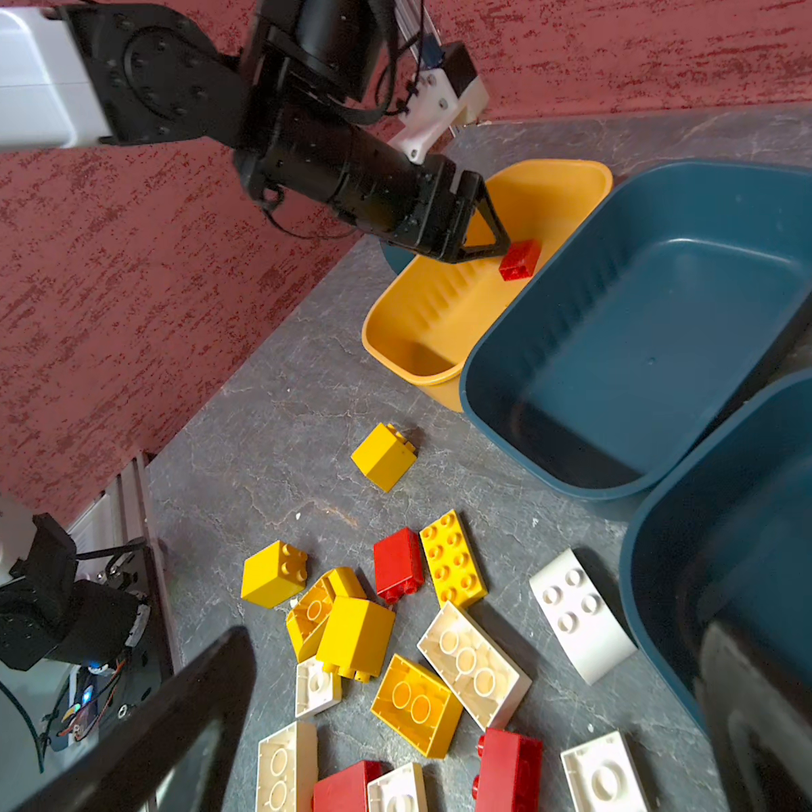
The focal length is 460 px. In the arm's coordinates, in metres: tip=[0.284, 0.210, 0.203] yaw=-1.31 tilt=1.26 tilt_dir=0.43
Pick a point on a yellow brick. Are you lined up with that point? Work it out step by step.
Yellow brick: at (386, 455)
Spot straight below the gripper: (651, 761)
Error right in the picture ≈ -0.159 m
Error up in the picture ≈ 0.200 m
Picture right, in the arm's axes = (cos(yaw), sin(yaw)) = (cos(-1.31), sin(-1.31)) = (0.258, -0.966)
Picture up, in the arm's axes = (-sin(yaw), cos(yaw)) = (0.966, 0.258)
Move = error right * picture right + error up * picture up = -0.159 * (0.258, -0.966) + 0.200 * (0.966, 0.258) = (0.152, 0.205) m
Target = tip + move = (0.284, 0.210) + (0.152, 0.205) = (0.436, 0.415) m
Distance to move = sqrt(0.152^2 + 0.205^2) = 0.255 m
Lined up (within 0.02 m)? 0.255 >= 0.02, so no
